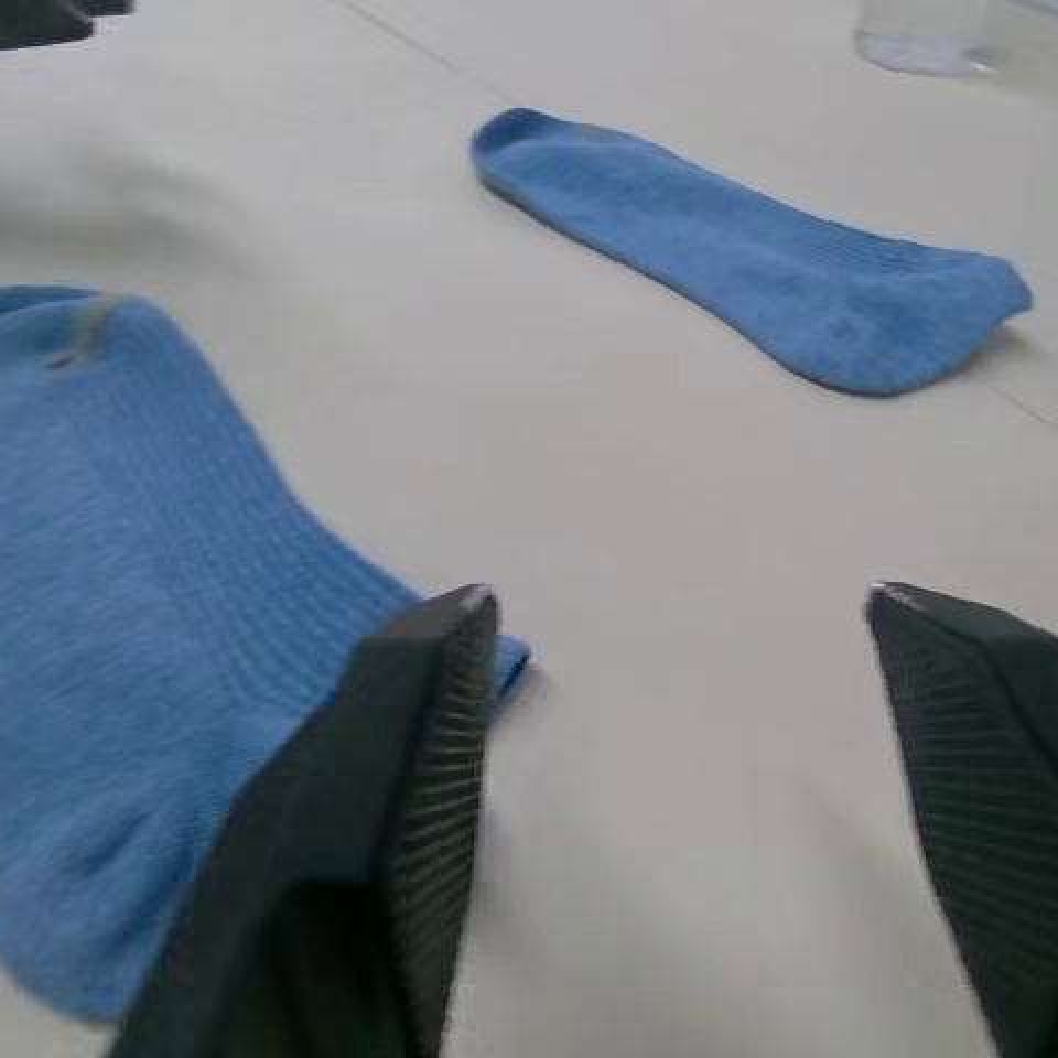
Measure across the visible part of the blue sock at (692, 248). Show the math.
Real size ≈ 19.2 cm
Edges: (482, 178), (982, 345)
Size in the image = √((982 - 482)² + (345 - 178)²) = 527 px
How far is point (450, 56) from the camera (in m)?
0.426
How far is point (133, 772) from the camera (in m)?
0.156
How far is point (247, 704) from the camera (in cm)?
16.7
